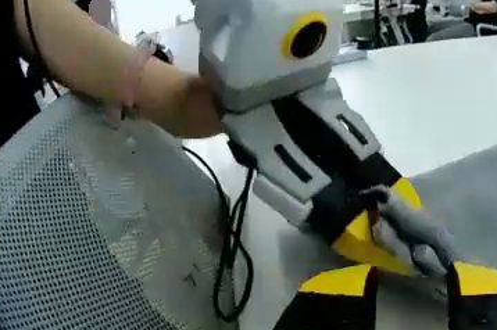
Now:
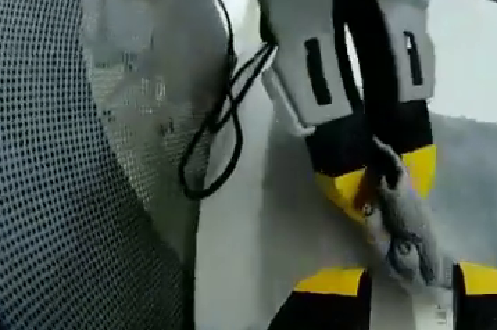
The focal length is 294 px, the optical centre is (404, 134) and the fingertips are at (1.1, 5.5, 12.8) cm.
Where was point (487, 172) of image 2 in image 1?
[483, 201]
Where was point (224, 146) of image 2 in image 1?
[240, 271]
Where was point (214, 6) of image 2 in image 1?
[190, 159]
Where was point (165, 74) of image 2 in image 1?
[171, 228]
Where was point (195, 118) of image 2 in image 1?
[211, 256]
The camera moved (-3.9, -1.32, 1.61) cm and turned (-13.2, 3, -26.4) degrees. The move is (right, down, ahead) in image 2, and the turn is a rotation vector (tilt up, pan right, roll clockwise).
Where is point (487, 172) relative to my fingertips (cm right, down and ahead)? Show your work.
Same point in image 1: (483, 201)
Lens distortion: small
Without the rotation = (483, 201) rotated by (13.2, -3, 26.4) degrees = (443, 157)
Shift in x = 443 − 487 = -44 px
Pixels from centre = 443 − 404 = 39 px
Depth = (focal length × move right − pixels from centre × move ahead) / shift = (294 × (-3.9) − 39 × 1.61) / (-44) = (-1146.6 − 62.79) / (-44) = -1209.39 / (-44) = 27.5 cm
Right of the camera ≈ 8.1 cm
Down from the camera ≈ 3.7 cm
Offset = (right, down, depth) − fingertips = (8.1, 3.7, 27.5) − (1.1, 5.5, 12.8) = (7.0, -1.8, 14.7) cm
Would the fingertips close on that exact spot? no
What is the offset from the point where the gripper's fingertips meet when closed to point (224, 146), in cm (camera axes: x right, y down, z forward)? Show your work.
Same point in image 1: (240, 271)
Lens distortion: too large to triangulate
Depth by eye ≈ 18.9 cm
Right of the camera ≈ -13.4 cm
Down from the camera ≈ 0.9 cm
Offset = (right, down, depth) − fingertips = (-13.4, 0.9, 18.9) − (1.1, 5.5, 12.8) = (-14.5, -4.6, 6.1) cm
Would the fingertips close on that exact spot? no
